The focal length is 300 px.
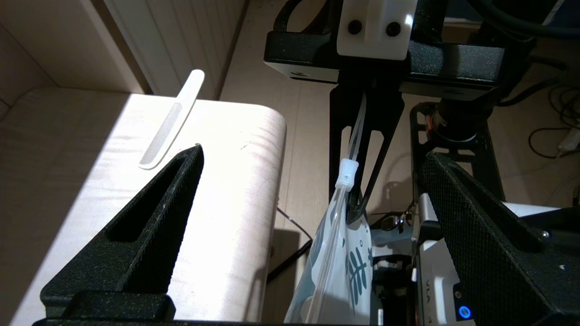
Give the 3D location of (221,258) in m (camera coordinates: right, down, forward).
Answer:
(-0.069, 0.091, 0.295)

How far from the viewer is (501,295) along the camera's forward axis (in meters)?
0.076

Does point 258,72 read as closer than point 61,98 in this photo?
No

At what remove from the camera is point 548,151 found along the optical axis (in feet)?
4.344

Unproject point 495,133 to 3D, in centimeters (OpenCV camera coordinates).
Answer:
(97.0, -16.2, 136.1)

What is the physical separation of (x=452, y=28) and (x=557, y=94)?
30.32 inches

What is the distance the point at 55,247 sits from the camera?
0.975ft

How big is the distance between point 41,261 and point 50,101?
8.88 inches

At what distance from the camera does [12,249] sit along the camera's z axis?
296 millimetres

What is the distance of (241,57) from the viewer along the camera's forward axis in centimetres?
156.6

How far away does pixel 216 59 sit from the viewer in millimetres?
1349

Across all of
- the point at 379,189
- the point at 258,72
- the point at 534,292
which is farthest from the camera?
the point at 258,72

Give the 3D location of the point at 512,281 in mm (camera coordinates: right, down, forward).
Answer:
(56, 28, 72)

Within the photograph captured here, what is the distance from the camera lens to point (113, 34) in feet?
1.081

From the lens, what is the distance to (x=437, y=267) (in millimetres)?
424

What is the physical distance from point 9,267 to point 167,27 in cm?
78.8

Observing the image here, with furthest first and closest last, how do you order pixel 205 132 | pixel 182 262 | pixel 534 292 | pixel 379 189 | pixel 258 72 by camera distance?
pixel 258 72
pixel 379 189
pixel 205 132
pixel 182 262
pixel 534 292

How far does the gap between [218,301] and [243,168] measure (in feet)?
0.478

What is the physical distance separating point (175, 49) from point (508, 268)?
104.0 cm

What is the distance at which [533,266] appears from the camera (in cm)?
7.1

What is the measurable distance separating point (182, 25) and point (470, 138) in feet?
3.007

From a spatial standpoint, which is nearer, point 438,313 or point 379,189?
point 438,313

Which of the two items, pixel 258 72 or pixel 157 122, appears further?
pixel 258 72
